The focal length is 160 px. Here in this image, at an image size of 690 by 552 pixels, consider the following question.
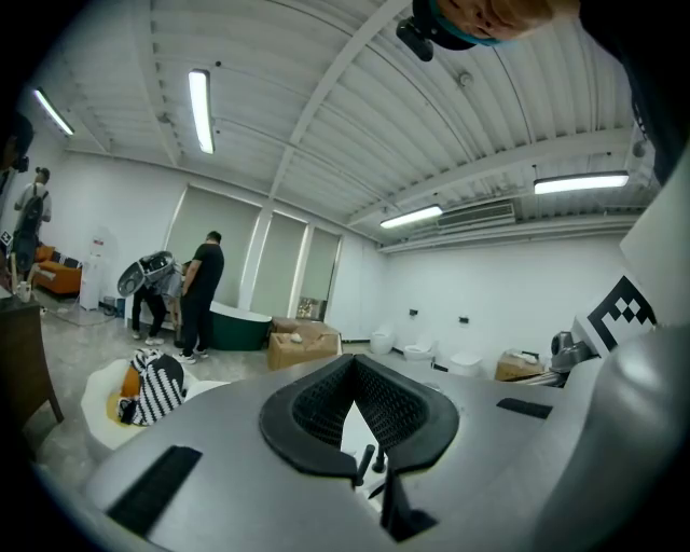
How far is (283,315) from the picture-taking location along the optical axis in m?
3.103

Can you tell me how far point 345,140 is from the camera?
157.4cm

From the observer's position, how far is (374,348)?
3.389 metres

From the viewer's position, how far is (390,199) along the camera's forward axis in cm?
249.2

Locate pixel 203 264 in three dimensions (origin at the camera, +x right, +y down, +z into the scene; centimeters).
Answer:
(-159.2, -12.7, 143.3)

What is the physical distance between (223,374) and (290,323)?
48.47 inches

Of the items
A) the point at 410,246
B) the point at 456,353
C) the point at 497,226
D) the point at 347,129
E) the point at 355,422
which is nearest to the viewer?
the point at 355,422

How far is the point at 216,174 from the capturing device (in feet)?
6.737

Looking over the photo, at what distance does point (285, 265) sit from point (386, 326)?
8.606 feet

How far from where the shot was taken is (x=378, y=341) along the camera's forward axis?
336.0 cm

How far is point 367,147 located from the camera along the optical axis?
5.354 ft

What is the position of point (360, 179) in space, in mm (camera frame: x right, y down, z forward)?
(176, -1458, 2238)

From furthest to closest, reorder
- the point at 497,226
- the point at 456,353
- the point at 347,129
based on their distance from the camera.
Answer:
the point at 456,353 > the point at 497,226 > the point at 347,129

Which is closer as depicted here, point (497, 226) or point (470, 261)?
point (497, 226)

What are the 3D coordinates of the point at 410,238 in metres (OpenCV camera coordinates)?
(1.426, -0.873, 3.612)

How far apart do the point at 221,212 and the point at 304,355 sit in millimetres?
2882

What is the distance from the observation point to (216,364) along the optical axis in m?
1.498

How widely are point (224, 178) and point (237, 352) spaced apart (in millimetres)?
2852

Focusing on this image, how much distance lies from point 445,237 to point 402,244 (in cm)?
98.8

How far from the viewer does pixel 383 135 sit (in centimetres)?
142.5

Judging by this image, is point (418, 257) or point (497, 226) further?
point (418, 257)

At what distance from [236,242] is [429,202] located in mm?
3477

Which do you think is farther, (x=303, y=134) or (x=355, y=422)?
(x=303, y=134)
